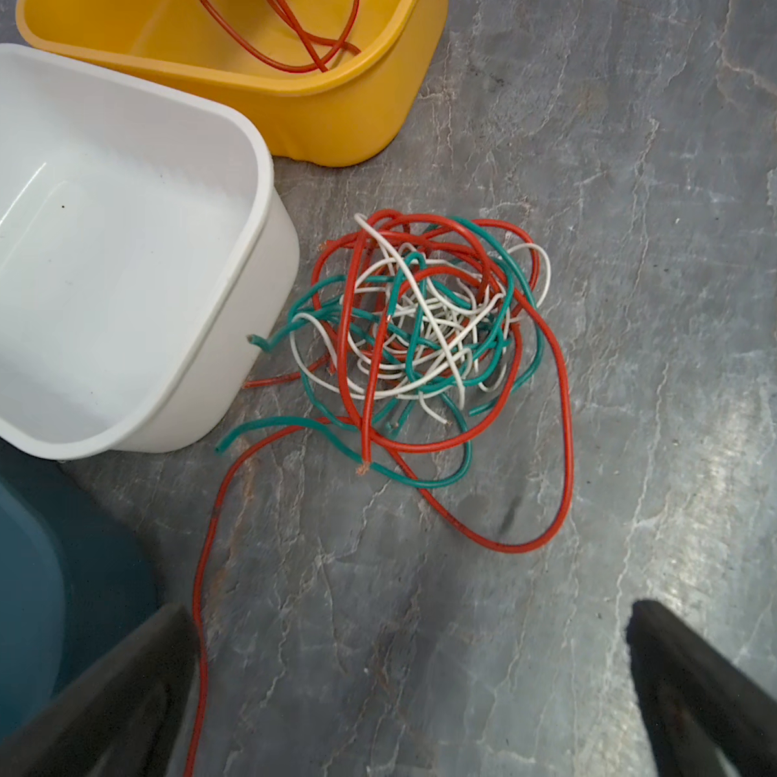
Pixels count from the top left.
(1) Tell me whether the jaws would still fall short of the white bin at (262, 175) once pushed 10 centimetres along their axis.
Solution: Yes.
(2) Teleop question: on the wrist feed, do I drive up or down to aim at the white bin at (262, 175)? Answer in a sentence.
Solution: To be aimed dead at the white bin at (262, 175), I should move in my camera view up.
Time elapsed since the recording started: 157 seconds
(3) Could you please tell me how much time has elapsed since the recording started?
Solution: 157 seconds
(4) Measure the sideways offset of the white bin at (262, 175) from the jaws. Answer in a sentence.
Solution: Seen from the wrist camera, the white bin at (262, 175) is offset from the fingertips by 5.7 centimetres to the left.
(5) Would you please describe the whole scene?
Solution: A tangled pile of red, green and white wires lies on a grey, veined surface. To the left are a yellow bin holding some red wire, a white bin and part of a dark blue container. Two dark, blurry gripper fingers show at the lower edges.
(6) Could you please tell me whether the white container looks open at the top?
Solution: Yes, it is open.
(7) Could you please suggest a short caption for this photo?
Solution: Tangled wires beside plastic bins
